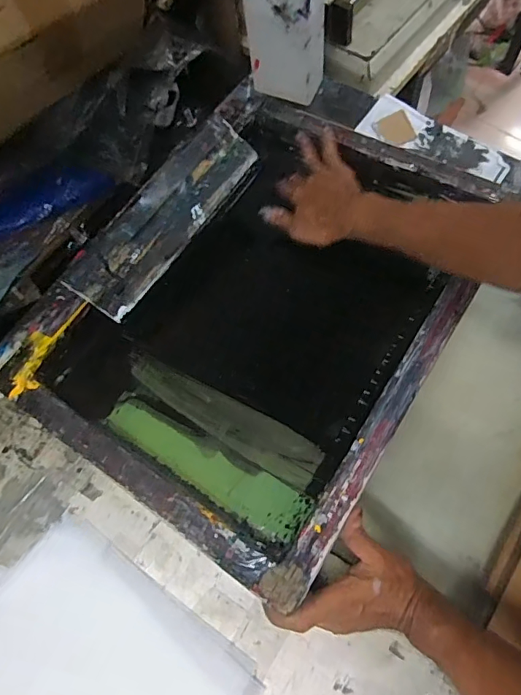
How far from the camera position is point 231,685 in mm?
453

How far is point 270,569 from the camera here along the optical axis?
1.317 ft

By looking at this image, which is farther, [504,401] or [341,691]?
[504,401]

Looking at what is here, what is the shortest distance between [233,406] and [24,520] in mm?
255

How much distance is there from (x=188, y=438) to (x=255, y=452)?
7.5cm

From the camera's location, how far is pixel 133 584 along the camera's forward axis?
49.2 cm

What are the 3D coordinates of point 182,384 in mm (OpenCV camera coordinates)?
(-84, 41, 528)

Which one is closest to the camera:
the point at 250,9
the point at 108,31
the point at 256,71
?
the point at 108,31

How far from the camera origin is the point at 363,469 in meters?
0.418

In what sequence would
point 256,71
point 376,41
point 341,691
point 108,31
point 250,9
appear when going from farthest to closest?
point 376,41
point 256,71
point 250,9
point 108,31
point 341,691

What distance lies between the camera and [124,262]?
558 mm

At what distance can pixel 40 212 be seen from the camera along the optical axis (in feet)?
2.667

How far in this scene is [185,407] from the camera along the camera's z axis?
1.687ft

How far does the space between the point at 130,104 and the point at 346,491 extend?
64.5 cm

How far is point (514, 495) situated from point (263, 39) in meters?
0.654

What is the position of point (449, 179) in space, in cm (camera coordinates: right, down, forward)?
(22.9, -20.2, 52.4)

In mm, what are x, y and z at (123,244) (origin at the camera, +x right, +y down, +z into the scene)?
(-156, -122, 556)

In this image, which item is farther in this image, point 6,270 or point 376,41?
point 6,270

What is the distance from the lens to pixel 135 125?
29.01 inches

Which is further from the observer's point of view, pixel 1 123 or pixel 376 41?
pixel 376 41

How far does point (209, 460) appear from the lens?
1.587ft

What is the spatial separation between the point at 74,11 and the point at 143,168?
34.5 centimetres

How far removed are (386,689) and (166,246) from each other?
0.527 metres
